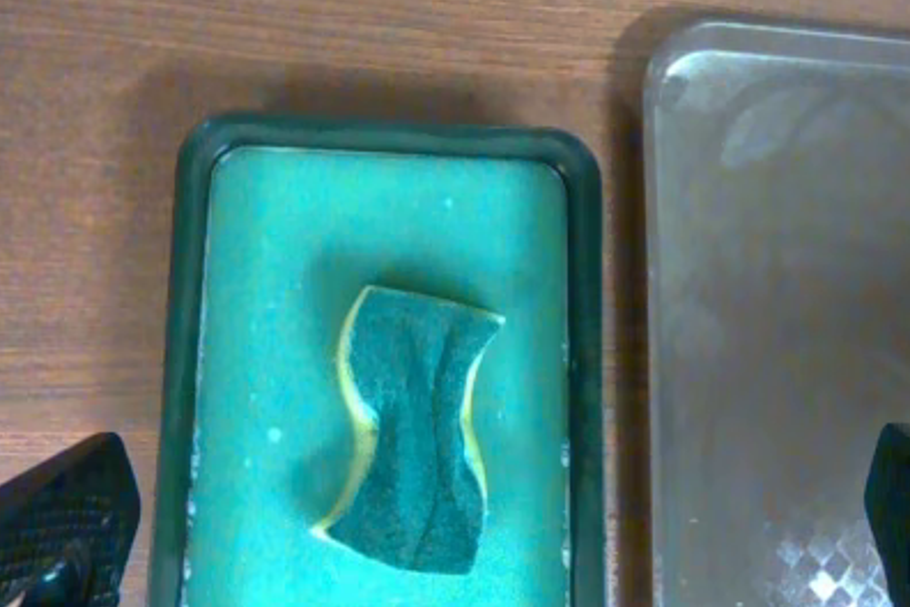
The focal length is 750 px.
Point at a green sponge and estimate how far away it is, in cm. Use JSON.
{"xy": [405, 516], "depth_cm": 31.9}
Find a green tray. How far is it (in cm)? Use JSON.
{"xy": [237, 129], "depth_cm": 34.2}
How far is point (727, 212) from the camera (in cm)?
40.7
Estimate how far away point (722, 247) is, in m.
0.403
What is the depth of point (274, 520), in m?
0.332
